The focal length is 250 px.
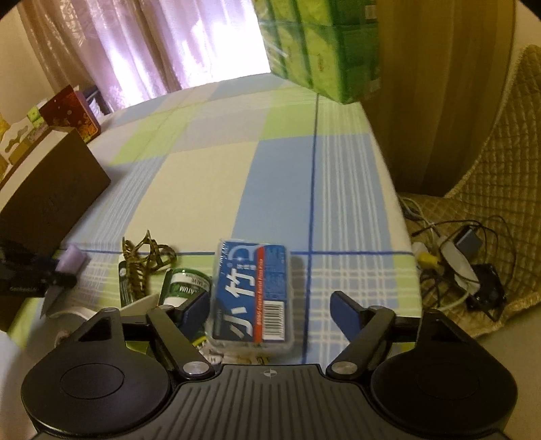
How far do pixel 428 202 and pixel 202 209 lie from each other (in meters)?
0.608

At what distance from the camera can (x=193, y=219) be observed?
26.4 centimetres

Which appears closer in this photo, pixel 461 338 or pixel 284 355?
pixel 461 338

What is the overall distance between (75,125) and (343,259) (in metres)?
0.645

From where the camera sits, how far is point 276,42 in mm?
386

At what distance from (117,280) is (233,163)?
195 mm

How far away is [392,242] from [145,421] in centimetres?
21.9

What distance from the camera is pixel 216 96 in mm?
447

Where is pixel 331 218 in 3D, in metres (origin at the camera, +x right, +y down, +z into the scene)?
(0.059, -0.013, 0.233)

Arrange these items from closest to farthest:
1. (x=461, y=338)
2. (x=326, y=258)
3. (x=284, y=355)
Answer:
(x=461, y=338) → (x=284, y=355) → (x=326, y=258)

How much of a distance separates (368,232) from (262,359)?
0.459ft

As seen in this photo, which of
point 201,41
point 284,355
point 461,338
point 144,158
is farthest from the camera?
point 201,41

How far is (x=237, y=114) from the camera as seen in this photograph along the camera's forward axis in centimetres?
38.2

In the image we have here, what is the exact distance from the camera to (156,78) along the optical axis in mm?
1221

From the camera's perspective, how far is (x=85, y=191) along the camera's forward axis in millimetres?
313

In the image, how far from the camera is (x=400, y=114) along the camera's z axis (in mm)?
528

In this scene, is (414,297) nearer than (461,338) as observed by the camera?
No

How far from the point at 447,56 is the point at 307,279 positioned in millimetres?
598

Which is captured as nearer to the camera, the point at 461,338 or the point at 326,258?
the point at 461,338

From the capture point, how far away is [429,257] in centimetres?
44.5

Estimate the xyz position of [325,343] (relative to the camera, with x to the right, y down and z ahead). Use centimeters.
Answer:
(4.2, 8.0, 16.9)

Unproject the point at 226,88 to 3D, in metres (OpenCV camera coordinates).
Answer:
(-0.087, -0.300, 0.464)

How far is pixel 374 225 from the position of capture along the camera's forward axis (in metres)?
0.220
